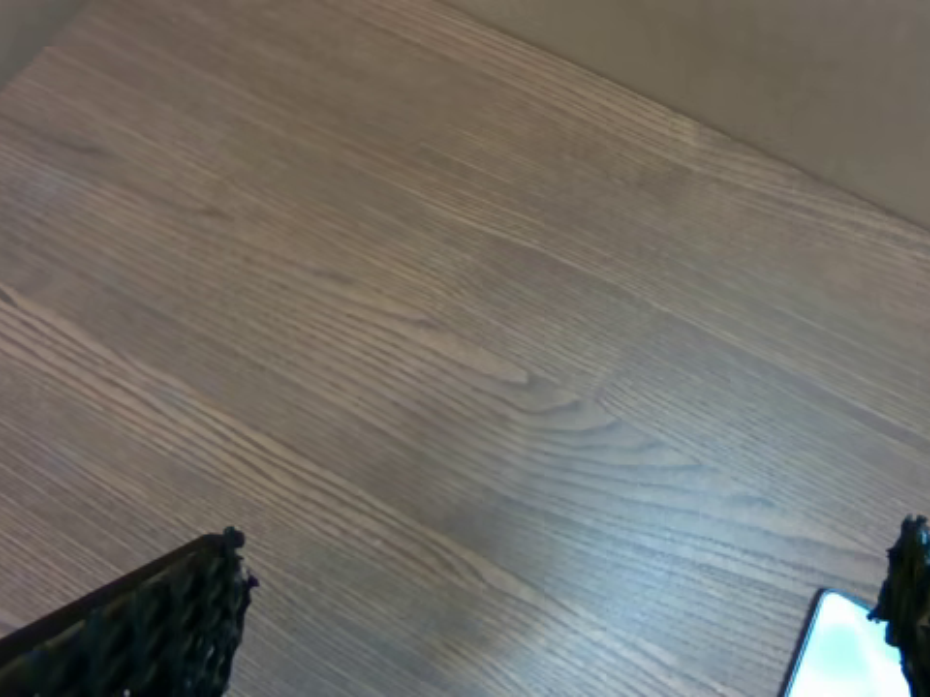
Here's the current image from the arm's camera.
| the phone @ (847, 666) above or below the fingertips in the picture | below |
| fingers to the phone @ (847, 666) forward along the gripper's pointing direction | 19 cm |
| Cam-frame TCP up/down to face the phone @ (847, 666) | down |
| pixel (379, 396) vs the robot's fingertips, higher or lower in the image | higher |
